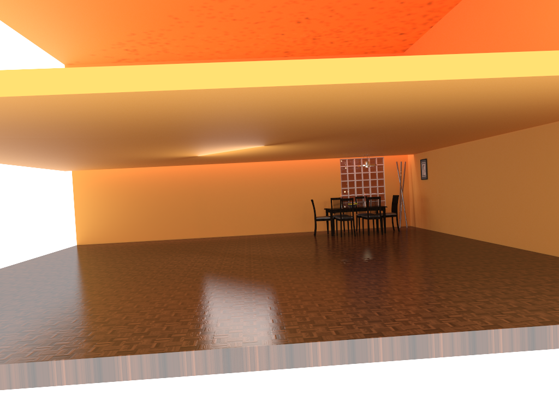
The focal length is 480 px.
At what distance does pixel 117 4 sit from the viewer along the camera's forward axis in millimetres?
7886

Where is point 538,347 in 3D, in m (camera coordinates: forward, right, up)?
(3.35, 1.79, -0.96)

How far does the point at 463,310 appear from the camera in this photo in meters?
3.87

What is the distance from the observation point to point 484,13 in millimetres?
7724

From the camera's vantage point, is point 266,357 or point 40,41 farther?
point 40,41

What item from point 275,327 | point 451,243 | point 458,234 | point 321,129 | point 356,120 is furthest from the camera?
point 458,234

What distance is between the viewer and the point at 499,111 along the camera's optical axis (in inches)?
193

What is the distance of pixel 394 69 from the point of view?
10.6 ft

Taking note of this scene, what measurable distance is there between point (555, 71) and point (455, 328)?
6.19 ft

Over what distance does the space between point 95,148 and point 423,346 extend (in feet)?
16.1

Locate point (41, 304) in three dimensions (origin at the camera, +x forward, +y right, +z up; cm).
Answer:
(493, -242, -96)

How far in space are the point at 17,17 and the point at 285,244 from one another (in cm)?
612

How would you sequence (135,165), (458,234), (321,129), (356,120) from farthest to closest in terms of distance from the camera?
(135,165)
(458,234)
(321,129)
(356,120)

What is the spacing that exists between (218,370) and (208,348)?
158 mm

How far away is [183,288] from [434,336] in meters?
2.94

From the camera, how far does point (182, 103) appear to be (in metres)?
3.62

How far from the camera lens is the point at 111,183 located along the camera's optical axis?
11.4 metres

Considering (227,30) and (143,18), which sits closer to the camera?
(143,18)

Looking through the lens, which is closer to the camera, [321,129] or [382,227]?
[321,129]

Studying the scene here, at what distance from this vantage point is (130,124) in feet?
14.7

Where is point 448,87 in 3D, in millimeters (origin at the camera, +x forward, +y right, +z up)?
(3500, 1221, 886)

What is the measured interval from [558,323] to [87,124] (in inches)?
162

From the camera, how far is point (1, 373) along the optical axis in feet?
10.3
